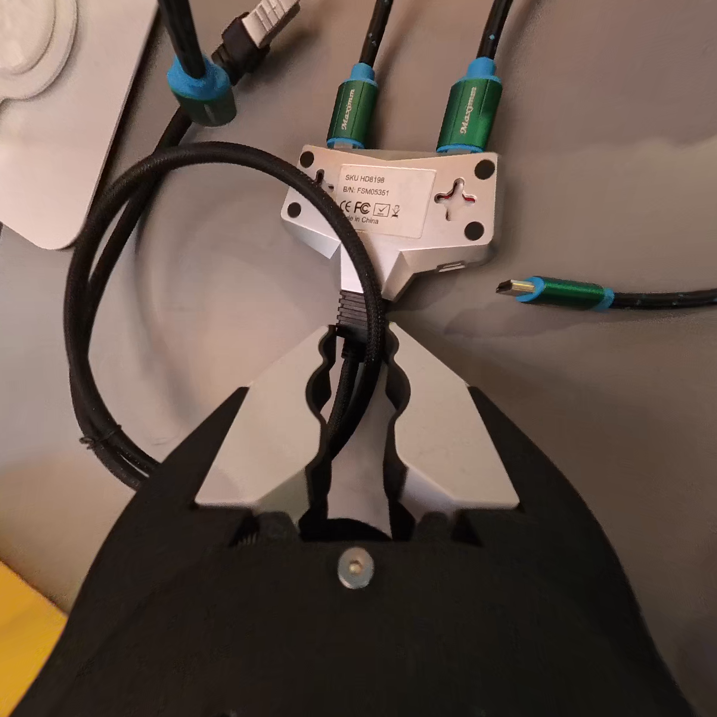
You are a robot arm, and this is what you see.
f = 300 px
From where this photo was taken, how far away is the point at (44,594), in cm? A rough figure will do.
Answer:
22
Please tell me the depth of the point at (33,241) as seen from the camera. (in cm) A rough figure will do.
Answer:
19
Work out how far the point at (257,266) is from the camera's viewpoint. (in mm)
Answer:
166
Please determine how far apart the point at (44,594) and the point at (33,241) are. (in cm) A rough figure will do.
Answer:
25
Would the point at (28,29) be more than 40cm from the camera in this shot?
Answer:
Nope.
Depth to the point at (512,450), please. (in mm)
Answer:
74
